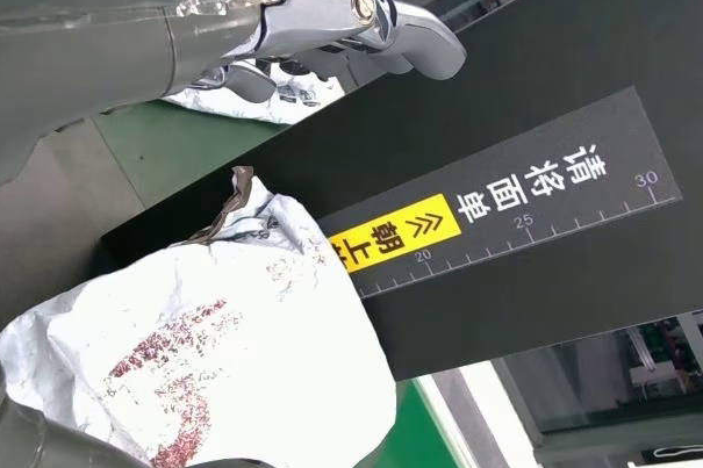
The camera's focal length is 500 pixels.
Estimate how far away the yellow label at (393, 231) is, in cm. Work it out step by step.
True size ≈ 1.8 cm
Edges: (387, 215), (402, 254)
Apparent size = √((402 − 387)² + (254 − 215)²) = 42 px
Distance from the camera = focal length × true size / apparent size = 500 × 1.8 / 42 = 21.4 cm
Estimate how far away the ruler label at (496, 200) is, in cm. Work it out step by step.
True size ≈ 4.1 cm
Edges: (476, 152), (517, 250)
Apparent size = √((517 − 476)² + (250 − 152)²) = 106 px
Distance from the camera = focal length × true size / apparent size = 500 × 4.1 / 106 = 19.3 cm
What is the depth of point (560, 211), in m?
0.184
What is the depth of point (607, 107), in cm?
16.7
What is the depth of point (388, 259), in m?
0.217
